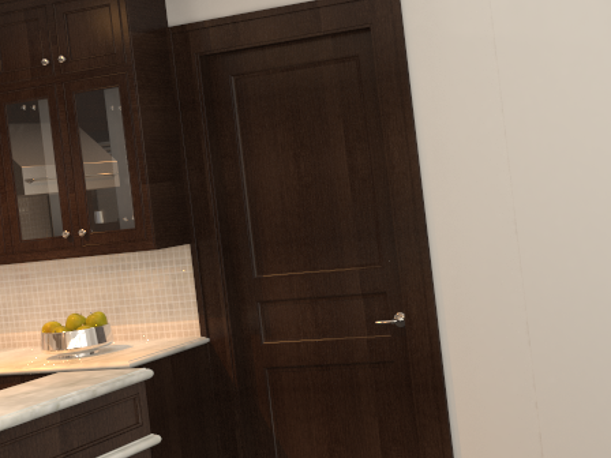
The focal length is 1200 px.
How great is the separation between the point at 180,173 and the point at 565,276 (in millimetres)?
1824

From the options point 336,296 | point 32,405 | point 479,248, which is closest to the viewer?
point 32,405

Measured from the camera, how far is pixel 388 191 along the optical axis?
5.20 m

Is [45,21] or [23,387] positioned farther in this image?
[45,21]

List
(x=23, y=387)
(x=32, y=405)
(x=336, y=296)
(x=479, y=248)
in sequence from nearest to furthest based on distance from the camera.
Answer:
1. (x=32, y=405)
2. (x=23, y=387)
3. (x=479, y=248)
4. (x=336, y=296)

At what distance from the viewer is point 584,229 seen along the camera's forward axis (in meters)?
4.75

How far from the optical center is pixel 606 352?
15.6 feet

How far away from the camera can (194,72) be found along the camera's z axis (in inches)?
216

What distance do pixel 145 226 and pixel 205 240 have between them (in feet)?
1.08

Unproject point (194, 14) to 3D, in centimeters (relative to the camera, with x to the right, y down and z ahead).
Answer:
(-50, -97, 548)

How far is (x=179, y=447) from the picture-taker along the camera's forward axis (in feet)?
17.5

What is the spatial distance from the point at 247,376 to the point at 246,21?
1.62m

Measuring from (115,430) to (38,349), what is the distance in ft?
8.94

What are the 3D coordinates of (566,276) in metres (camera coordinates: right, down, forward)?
(1.05, 0.19, 4.80)

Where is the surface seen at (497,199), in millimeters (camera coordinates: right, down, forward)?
(788, -121, 4905)

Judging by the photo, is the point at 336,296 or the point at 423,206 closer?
the point at 423,206

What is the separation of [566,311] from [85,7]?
2.48m

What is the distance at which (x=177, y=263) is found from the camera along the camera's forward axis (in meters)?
5.62

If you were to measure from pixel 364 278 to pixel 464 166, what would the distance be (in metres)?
0.70

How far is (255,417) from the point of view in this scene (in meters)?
5.61

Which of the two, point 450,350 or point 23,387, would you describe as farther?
point 450,350

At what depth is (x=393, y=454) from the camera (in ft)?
17.5

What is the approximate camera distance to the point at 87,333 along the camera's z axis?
5348 millimetres
